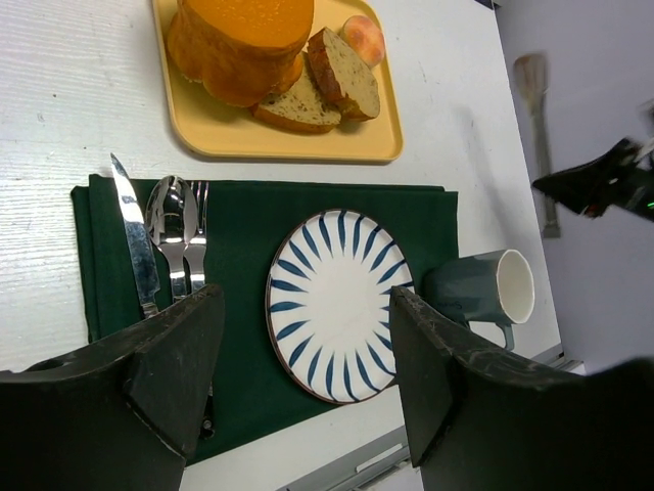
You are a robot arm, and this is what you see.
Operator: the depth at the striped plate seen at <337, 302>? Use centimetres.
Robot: about 43 centimetres
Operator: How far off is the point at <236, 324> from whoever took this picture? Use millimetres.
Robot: about 359 millimetres
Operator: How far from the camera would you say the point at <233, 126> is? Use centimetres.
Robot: about 40 centimetres
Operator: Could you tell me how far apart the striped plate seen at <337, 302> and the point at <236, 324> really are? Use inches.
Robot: about 5 inches
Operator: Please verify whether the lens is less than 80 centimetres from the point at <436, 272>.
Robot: yes
